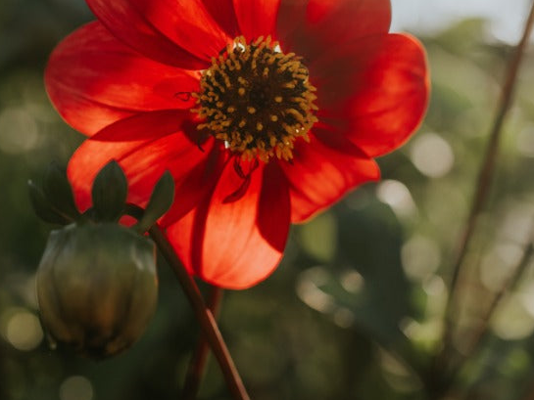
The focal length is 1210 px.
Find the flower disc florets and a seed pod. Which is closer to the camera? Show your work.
Flower disc florets: pixel (257, 100), depth ≈ 23.0 cm
Seed pod: pixel (96, 287), depth ≈ 18.6 cm
Compare the depths: 18.6 < 23.0
Closer: seed pod
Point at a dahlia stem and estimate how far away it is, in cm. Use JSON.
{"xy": [504, 94], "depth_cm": 24.5}
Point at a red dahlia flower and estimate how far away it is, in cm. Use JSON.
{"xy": [234, 73], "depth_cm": 23.3}
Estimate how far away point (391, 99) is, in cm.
21.3
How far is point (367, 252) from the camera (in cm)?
28.6
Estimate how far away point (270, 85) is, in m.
0.230
